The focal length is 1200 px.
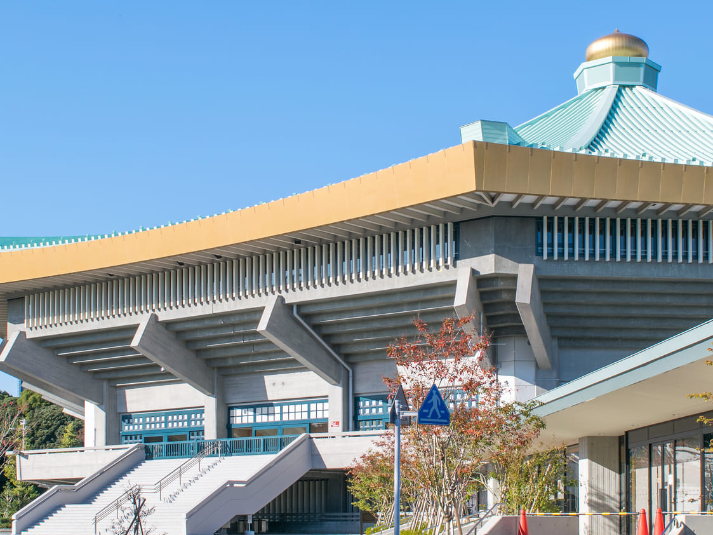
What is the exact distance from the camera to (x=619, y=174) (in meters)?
37.8

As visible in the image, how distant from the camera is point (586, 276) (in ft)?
132

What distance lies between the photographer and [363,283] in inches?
1724

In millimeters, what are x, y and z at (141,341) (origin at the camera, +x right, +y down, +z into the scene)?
(-8955, 3079, 50452)

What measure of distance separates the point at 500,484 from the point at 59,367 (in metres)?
29.6

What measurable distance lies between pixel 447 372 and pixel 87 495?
2749 cm

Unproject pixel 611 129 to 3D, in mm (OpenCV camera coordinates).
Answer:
(10101, -5437, 46971)

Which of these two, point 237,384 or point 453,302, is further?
point 237,384

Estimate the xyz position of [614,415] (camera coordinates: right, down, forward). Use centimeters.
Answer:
(580, 333, 2690)

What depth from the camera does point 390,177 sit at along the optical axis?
39186mm

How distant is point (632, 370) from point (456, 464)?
183 inches

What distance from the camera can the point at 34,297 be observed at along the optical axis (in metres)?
55.6

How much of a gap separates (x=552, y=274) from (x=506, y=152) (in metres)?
5.16

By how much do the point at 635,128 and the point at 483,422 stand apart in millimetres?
26831

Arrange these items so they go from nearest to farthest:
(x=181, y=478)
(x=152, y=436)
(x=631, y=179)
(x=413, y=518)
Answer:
(x=413, y=518) → (x=631, y=179) → (x=181, y=478) → (x=152, y=436)

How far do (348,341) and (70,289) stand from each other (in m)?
14.2

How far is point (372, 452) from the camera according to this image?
3408 cm

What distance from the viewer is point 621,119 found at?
48214 millimetres

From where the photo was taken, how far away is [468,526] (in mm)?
25227

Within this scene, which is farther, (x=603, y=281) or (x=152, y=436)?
(x=152, y=436)

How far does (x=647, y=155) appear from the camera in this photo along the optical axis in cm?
4235

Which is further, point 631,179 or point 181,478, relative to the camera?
point 181,478

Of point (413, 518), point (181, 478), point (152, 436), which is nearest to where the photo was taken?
point (413, 518)
